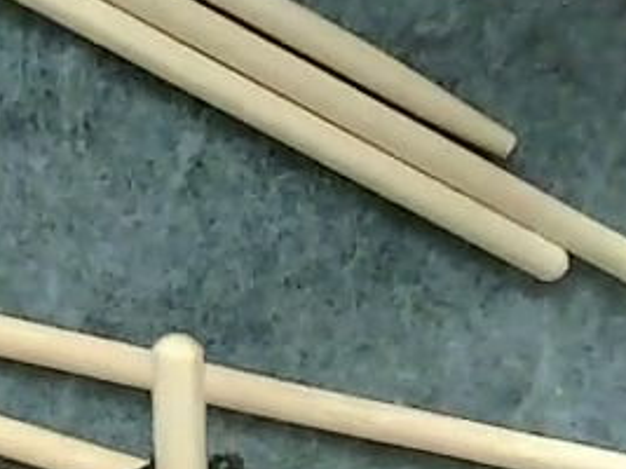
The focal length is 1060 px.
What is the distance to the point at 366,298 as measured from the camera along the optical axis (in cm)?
16.0

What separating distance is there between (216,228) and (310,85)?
0.024 metres

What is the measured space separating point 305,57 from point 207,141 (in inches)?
0.73

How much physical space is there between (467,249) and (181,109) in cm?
4.8

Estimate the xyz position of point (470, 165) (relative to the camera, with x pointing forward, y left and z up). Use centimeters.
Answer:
(15.8, -2.3, 1.0)

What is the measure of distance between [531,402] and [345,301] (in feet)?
0.108

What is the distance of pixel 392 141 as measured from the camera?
0.156 metres

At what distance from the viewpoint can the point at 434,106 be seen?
6.23 inches

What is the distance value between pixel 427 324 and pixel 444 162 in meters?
0.024

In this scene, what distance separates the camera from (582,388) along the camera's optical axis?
166mm

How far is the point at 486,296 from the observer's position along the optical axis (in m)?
0.163

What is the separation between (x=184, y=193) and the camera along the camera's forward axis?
155 millimetres

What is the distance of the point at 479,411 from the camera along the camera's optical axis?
163mm

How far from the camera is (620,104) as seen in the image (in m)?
0.166

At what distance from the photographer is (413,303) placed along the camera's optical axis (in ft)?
0.529

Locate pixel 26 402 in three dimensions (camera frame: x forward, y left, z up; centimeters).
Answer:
(15.0, 4.2, -2.4)

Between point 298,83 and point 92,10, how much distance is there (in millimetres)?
30

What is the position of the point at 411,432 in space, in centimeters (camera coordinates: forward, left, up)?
(15.8, -1.5, -2.9)
